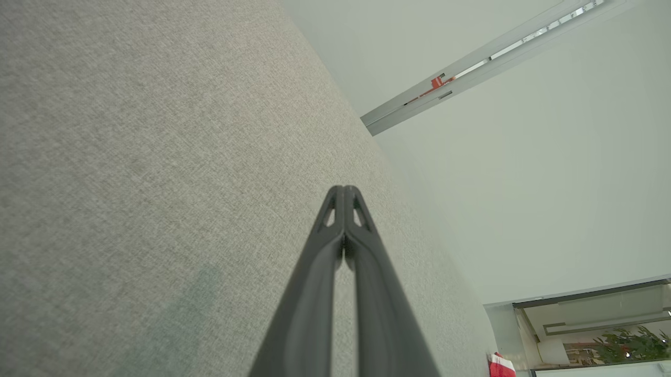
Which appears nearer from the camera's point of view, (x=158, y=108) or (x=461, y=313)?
(x=158, y=108)

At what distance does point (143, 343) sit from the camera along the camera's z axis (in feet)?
0.371

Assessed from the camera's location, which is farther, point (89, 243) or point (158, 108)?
point (158, 108)

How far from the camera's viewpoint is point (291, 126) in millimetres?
252

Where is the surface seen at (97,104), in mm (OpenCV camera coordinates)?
(-126, -38, 129)

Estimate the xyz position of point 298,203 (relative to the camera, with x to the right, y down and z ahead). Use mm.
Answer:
(-33, 23, 219)

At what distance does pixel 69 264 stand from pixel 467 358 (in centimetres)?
51.2

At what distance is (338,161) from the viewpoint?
30.0 cm

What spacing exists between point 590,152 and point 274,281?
0.853 metres

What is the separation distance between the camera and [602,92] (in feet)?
1.851

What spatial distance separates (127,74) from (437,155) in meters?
0.744

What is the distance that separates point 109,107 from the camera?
133mm

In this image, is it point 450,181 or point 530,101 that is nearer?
point 530,101

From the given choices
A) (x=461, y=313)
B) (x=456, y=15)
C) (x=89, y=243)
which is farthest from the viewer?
(x=456, y=15)

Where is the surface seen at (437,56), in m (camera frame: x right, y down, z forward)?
(0.245, -0.292, 0.619)

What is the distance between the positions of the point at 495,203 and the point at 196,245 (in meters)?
0.869

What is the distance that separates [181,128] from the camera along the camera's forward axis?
6.33 inches

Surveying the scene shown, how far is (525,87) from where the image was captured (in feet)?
1.972

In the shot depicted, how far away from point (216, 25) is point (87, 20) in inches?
4.13

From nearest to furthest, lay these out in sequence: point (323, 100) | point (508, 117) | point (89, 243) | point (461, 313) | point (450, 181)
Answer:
point (89, 243) < point (323, 100) < point (461, 313) < point (508, 117) < point (450, 181)

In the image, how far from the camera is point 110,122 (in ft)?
0.431

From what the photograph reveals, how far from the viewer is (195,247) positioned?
14.3cm

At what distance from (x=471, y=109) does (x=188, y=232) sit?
2.326 ft
